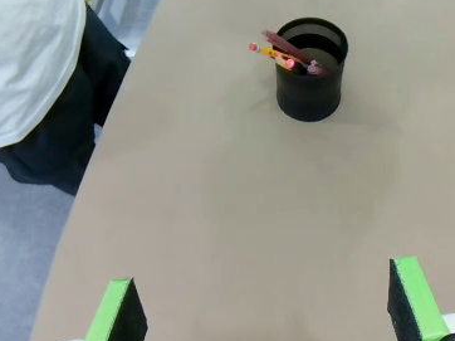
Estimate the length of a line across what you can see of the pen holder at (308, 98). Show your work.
Real size ≈ 12.3 cm
Edge pixels: (312, 18), (312, 121)
Size in pixels = 121 - 18 = 103 px
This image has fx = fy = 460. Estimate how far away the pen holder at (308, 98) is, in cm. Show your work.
Distance = focal length × real size / size in pixels = 460 × 12.3 / 103 = 54.9 cm
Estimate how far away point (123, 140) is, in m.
0.568
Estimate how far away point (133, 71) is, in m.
0.611
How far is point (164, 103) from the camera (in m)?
0.585
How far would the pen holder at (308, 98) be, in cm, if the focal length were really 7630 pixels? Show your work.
Distance = focal length × real size / size in pixels = 7630 × 12.3 / 103 = 911.2 cm
